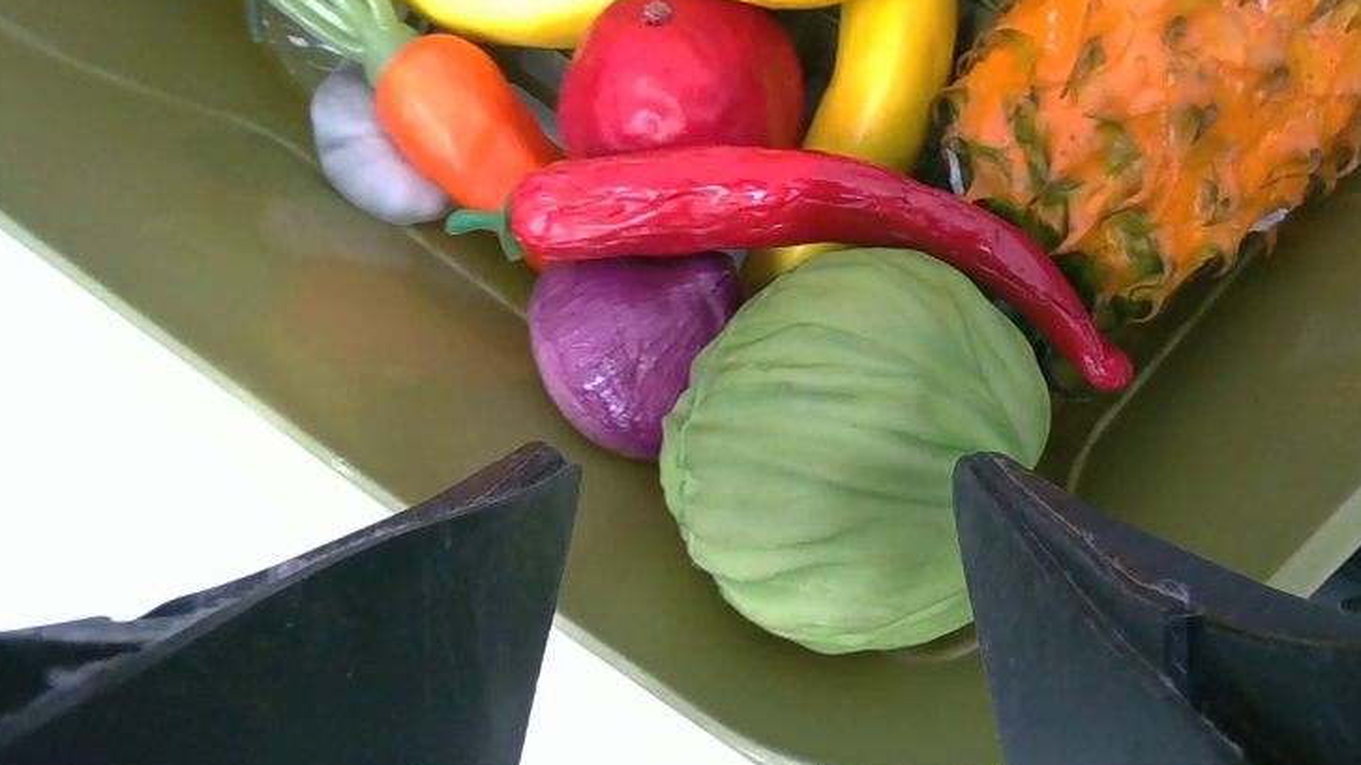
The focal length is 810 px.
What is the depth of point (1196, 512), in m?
0.179
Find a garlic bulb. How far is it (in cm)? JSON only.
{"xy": [360, 158], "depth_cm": 25.6}
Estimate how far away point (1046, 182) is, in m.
0.191
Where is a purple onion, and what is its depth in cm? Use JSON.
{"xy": [625, 344], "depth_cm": 20.8}
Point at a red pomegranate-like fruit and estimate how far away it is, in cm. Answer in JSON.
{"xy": [683, 72], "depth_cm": 21.3}
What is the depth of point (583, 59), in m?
0.224
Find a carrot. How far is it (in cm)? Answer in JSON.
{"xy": [447, 104], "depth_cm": 24.6}
